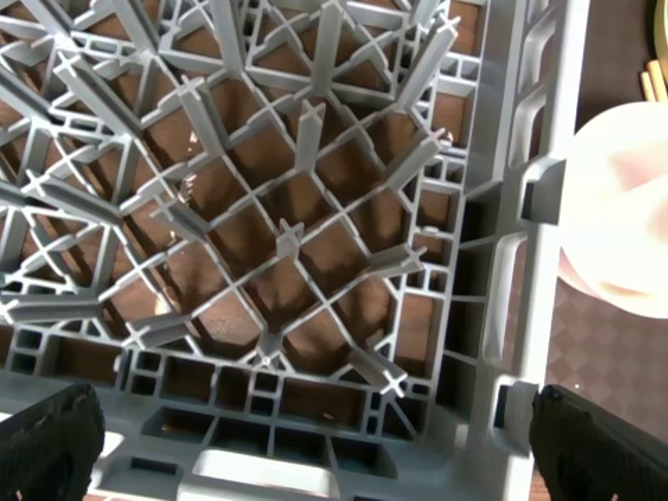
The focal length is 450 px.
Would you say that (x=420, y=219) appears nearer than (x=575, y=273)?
No

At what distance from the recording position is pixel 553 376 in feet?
0.937

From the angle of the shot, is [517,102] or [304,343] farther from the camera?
[304,343]

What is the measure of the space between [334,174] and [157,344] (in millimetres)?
142

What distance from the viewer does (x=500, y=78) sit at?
0.259 m

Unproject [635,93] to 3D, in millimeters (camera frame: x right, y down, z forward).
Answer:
(202, -105, 311)

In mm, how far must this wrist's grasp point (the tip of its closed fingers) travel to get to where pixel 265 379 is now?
174

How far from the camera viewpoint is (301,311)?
27.3 centimetres

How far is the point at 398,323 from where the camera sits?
0.276 meters

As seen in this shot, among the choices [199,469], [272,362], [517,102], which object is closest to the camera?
[199,469]

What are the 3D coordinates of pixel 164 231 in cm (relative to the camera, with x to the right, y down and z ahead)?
(-10.3, -1.1, 27.0)

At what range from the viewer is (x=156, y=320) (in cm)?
23.2

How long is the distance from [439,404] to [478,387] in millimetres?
47

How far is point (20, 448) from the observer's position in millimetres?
69

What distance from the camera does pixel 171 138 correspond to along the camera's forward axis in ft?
0.906

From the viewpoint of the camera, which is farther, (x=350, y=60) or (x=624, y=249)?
(x=350, y=60)

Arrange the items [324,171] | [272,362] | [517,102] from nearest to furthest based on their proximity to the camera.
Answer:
[517,102] → [272,362] → [324,171]

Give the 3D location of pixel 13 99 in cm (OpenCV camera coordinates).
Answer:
(-17.1, -8.0, 23.0)

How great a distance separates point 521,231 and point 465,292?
0.067 metres

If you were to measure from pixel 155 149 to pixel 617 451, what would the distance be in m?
0.272

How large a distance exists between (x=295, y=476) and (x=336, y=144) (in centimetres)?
18.1

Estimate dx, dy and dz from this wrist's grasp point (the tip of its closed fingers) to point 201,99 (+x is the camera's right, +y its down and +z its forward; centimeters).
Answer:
(-5.2, -9.9, 9.8)

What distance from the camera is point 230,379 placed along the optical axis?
0.261m

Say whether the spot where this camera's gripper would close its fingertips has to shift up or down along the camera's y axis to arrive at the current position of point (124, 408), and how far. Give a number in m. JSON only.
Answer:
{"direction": "down", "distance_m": 0.046}

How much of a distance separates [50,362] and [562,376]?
0.306 metres

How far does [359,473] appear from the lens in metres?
0.212

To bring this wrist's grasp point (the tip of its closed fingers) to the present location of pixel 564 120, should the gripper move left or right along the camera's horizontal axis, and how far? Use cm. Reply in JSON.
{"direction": "right", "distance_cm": 10.4}
